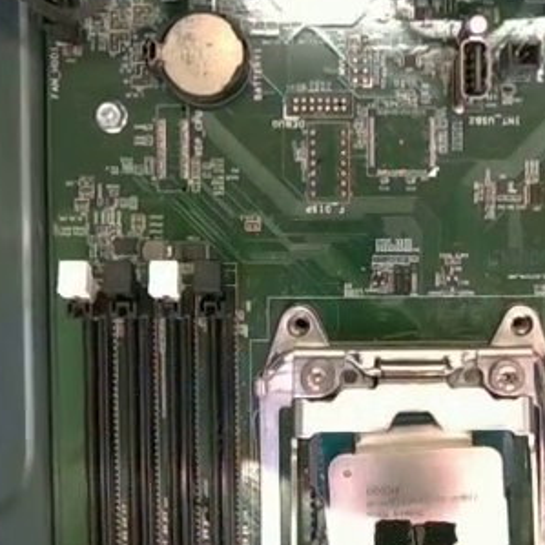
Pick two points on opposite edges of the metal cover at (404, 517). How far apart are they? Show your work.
True size ≈ 4.3 cm
Opposite edges: (328, 518), (507, 516)
Size in the image = sqrt((507 - 328)^2 + (518 - 516)^2) = 179 px
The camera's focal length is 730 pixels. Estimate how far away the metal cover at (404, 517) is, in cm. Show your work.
Distance from the camera = focal length * true size / size in the image = 730 * 4.3 / 179 = 17.5 cm
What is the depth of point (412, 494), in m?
0.174
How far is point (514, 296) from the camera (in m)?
0.183
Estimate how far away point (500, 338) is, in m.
0.181
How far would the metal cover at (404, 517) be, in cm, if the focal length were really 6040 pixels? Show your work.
Distance from the camera = focal length * true size / size in the image = 6040 * 4.3 / 179 = 145.1 cm
